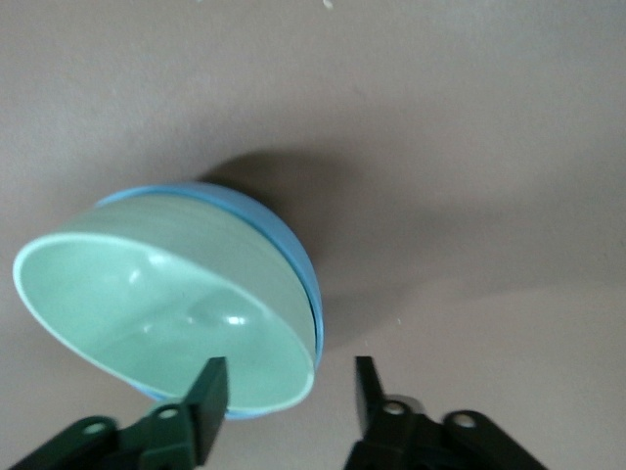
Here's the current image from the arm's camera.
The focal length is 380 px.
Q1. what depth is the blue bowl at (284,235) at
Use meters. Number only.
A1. 0.171

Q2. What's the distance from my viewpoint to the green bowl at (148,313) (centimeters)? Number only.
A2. 22.1

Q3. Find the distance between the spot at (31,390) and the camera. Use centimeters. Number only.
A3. 32.5

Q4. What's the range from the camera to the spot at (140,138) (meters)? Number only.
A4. 0.204

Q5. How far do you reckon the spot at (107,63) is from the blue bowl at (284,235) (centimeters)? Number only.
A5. 12.8

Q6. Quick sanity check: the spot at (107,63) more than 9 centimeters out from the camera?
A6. yep

